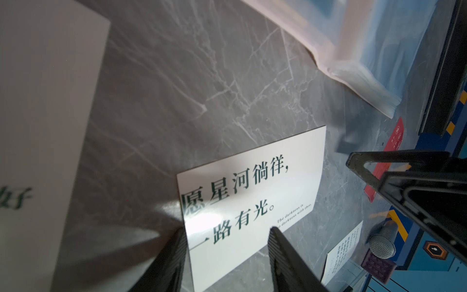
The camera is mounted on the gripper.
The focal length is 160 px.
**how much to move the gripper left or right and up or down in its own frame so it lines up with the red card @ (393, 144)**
0.312 m to the right, 0.053 m down.

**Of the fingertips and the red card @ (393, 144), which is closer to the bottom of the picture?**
The fingertips.

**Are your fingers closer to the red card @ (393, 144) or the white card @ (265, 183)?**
The white card.

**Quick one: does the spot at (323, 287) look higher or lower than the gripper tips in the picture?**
Lower.

